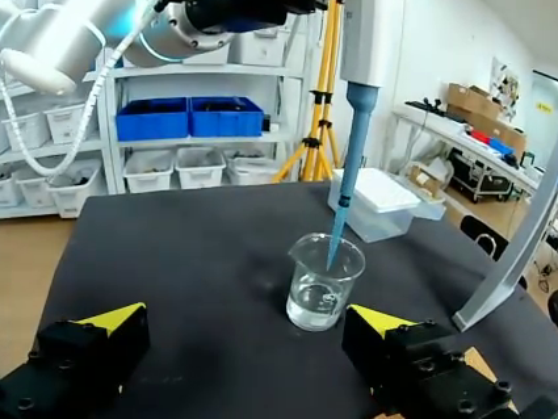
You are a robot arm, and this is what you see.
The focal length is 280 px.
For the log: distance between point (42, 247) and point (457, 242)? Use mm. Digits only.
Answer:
1922
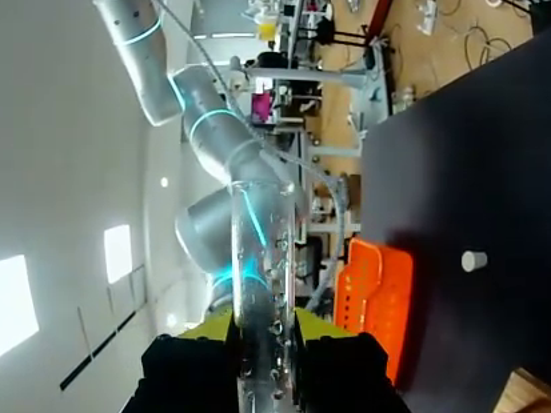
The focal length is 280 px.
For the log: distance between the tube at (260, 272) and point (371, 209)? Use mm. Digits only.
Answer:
545
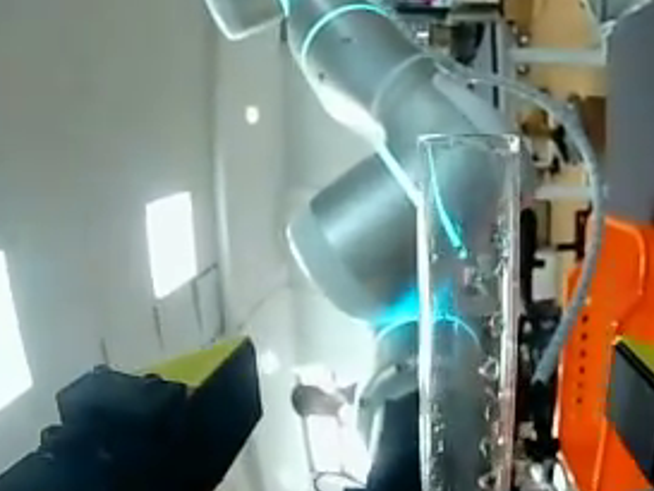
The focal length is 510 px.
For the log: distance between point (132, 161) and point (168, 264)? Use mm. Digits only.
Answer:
724
